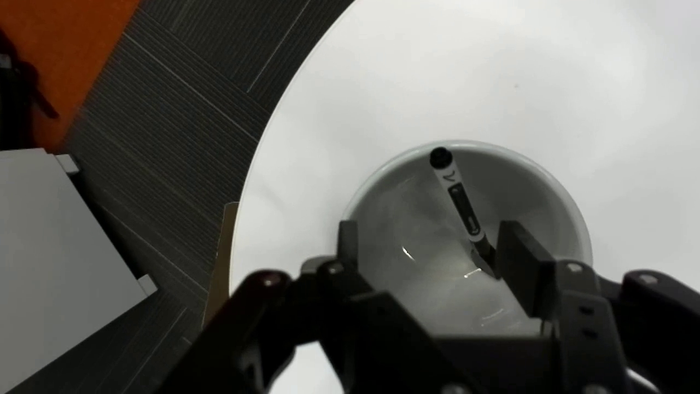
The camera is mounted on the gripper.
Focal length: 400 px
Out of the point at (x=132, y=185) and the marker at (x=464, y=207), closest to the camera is the marker at (x=464, y=207).
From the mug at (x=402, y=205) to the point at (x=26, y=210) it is 101.9 cm.
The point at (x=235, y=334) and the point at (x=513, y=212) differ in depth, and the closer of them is the point at (x=235, y=334).
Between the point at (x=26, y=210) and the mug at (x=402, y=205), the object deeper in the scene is the point at (x=26, y=210).
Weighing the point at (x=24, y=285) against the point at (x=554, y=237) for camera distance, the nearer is the point at (x=554, y=237).
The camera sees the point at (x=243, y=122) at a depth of 101.9 cm.
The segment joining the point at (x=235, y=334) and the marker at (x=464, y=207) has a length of 13.7 cm.
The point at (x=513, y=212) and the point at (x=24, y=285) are 99.6 cm apart.
